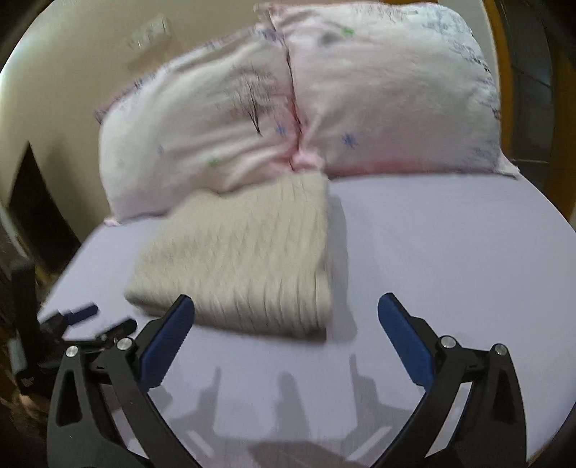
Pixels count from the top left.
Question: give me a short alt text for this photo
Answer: a gripper faces a beige cloth on a bed with pillows behind it.

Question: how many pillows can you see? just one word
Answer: two

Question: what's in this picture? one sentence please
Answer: a beige piece of fabric lies on a pale sheet in front of white patterned pillows, with black gripper fingers in the foreground.

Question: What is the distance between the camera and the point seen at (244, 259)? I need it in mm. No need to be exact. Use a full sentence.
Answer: The image puts the point seen at (244, 259) at a depth of 182 mm.

